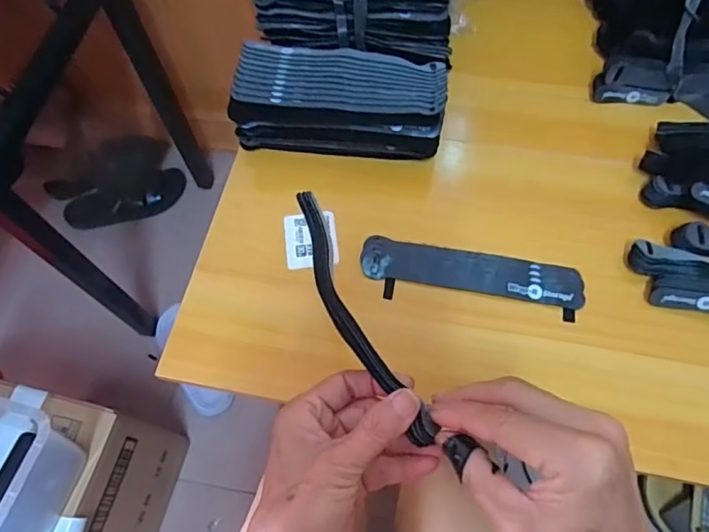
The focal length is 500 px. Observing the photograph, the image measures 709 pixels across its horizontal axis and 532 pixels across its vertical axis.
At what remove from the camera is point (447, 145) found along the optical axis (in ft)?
1.873

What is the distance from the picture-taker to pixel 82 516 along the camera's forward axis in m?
0.594

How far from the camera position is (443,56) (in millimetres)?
536

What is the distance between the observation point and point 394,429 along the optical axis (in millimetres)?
255

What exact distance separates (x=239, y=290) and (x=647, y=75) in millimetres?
475

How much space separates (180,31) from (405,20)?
518 millimetres

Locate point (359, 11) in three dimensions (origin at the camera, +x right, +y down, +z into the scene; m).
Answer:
(0.006, -0.266, 0.522)

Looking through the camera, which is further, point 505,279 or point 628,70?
point 628,70

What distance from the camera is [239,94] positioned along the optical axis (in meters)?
0.476

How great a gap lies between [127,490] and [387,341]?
50.3cm

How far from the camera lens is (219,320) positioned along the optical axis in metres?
0.451

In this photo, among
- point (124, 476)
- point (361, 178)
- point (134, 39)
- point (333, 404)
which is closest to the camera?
point (333, 404)

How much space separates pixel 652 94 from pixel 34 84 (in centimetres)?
71.1

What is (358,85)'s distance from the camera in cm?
48.4

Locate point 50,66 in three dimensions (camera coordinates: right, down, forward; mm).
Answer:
(-375, -246, 617)

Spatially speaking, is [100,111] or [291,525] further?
[100,111]

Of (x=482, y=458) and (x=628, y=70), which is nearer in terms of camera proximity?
(x=482, y=458)

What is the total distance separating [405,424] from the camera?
256 mm

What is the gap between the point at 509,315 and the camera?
1.473 feet

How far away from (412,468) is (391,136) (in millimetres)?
323

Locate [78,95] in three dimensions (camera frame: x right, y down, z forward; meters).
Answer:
(-0.598, -0.368, 1.081)

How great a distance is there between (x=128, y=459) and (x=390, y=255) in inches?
19.32

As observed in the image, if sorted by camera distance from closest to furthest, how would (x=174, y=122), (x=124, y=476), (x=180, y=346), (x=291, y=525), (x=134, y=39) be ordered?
(x=291, y=525) < (x=180, y=346) < (x=124, y=476) < (x=134, y=39) < (x=174, y=122)
